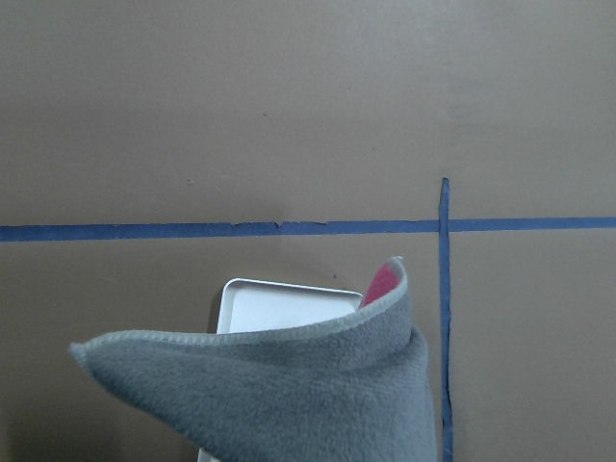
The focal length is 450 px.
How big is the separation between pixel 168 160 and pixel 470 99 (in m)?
0.240

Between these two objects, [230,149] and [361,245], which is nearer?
[230,149]

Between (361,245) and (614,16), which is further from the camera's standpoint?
(614,16)

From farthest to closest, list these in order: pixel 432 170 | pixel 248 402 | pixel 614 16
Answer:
pixel 614 16 > pixel 432 170 > pixel 248 402

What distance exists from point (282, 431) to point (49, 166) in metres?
0.224

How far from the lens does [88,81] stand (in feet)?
0.947

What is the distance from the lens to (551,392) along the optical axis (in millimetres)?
386

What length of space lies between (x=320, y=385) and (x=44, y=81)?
0.834ft

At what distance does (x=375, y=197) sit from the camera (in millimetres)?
342

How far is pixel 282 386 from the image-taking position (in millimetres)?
180

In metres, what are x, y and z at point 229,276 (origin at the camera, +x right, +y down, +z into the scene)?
(-0.055, 0.030, 0.314)

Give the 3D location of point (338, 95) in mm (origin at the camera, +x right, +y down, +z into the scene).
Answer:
(22, -103, 333)

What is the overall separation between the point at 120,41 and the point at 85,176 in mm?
92

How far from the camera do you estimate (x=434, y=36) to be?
1.160ft

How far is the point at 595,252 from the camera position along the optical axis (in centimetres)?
39.8

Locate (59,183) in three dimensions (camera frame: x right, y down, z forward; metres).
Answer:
(-0.159, -0.032, 0.285)

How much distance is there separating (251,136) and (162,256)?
104mm

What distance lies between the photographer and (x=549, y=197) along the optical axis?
38.4cm

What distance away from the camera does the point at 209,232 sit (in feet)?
1.016

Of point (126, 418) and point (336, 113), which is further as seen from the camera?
point (336, 113)

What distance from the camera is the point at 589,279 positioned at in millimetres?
396

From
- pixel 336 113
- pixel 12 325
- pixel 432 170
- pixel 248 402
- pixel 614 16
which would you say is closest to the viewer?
pixel 248 402

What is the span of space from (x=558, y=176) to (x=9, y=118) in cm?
41.7
